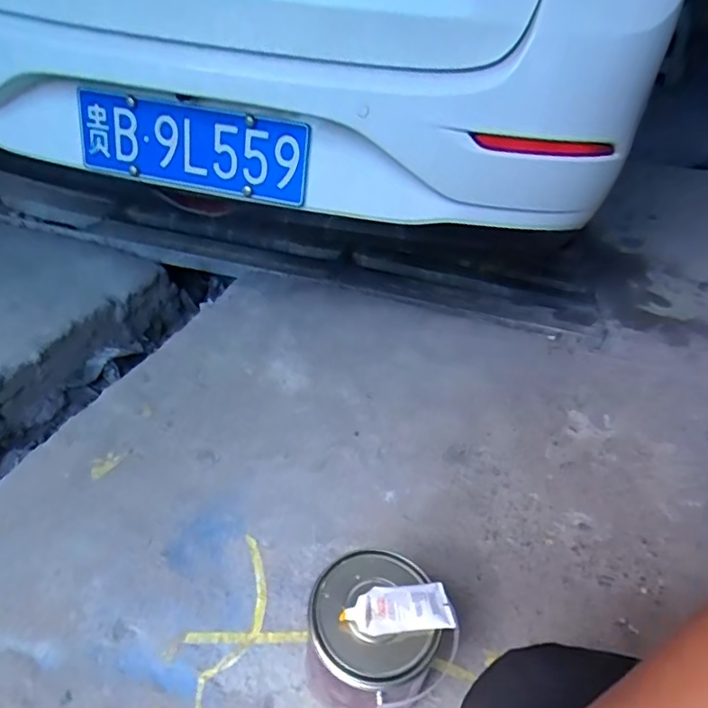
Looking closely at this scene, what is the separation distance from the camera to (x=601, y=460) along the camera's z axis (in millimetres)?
1069

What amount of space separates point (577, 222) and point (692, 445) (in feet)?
1.827

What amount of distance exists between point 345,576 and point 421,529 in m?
0.297

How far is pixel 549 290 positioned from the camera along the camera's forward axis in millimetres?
1686

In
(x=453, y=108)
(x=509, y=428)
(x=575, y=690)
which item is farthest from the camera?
(x=509, y=428)

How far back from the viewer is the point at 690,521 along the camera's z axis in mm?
964

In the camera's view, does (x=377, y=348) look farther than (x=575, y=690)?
Yes

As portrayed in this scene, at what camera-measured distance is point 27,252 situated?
61.22 inches

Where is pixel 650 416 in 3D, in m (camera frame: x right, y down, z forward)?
(0.679, 0.143, 1.196)

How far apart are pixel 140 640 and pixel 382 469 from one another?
0.475 metres

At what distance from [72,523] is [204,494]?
208 millimetres

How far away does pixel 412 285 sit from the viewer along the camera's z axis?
5.279 ft

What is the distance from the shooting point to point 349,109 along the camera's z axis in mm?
824

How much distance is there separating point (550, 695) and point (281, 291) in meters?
1.220

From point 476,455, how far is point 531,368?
34.1cm

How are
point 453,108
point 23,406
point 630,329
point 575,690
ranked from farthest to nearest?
1. point 630,329
2. point 23,406
3. point 453,108
4. point 575,690

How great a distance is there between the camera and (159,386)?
1127 millimetres

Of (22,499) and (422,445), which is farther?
(422,445)

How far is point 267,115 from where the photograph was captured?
88.9 centimetres

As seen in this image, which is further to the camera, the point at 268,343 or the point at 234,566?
the point at 268,343

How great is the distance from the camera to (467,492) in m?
0.969

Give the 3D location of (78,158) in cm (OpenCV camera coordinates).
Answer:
(-53.5, -37.9, 101.6)

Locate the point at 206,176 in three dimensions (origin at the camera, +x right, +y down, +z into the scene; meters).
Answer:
(-0.271, -0.328, 0.964)
